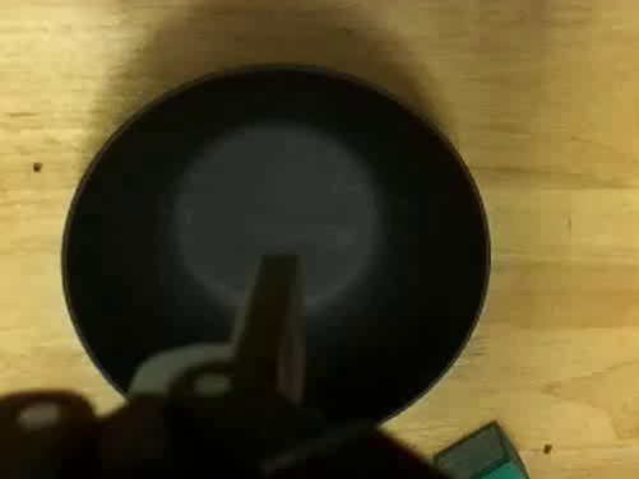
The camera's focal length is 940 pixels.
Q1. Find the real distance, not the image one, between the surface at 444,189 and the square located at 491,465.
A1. Approx. 17.6 centimetres.

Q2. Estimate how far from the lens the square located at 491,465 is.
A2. Approx. 50.3 centimetres.

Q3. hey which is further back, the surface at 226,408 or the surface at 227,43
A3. The surface at 227,43.

